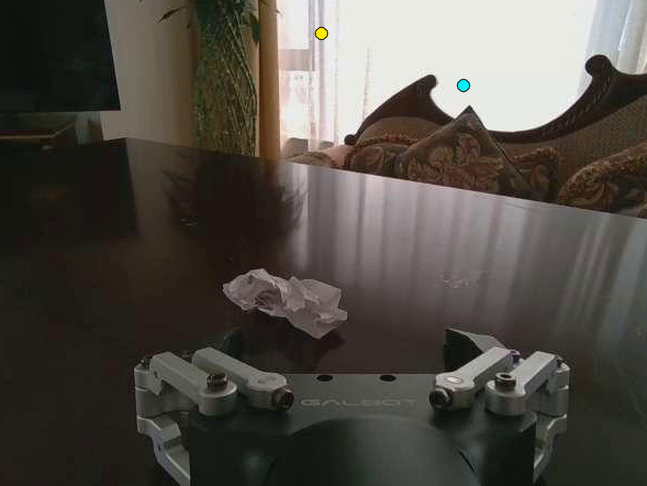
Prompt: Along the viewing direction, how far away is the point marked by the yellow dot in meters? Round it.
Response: approx. 2.4 m

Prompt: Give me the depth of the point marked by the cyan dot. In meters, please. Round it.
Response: approx. 2.1 m

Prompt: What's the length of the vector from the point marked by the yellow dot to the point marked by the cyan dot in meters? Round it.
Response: approx. 0.9 m

